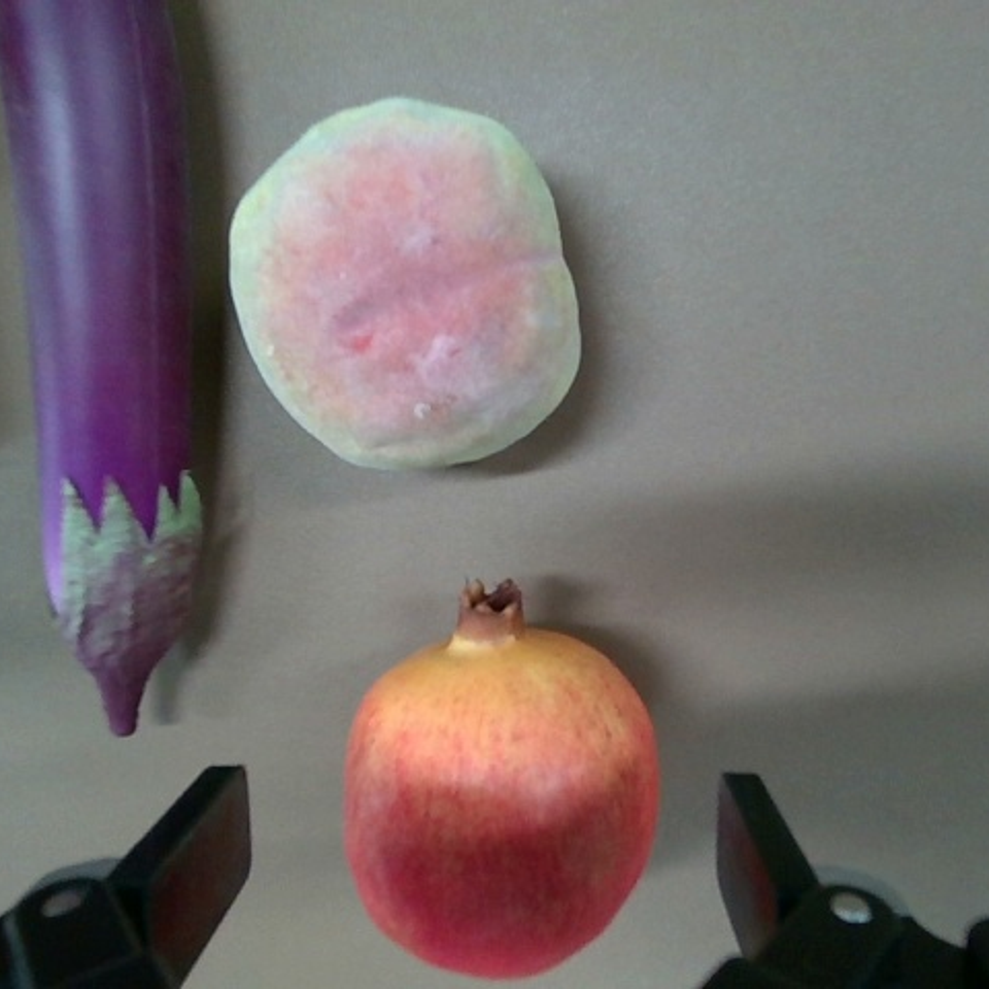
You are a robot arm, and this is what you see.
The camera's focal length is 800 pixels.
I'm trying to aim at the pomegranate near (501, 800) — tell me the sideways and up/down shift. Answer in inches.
0.1 to the right / 0.0 down
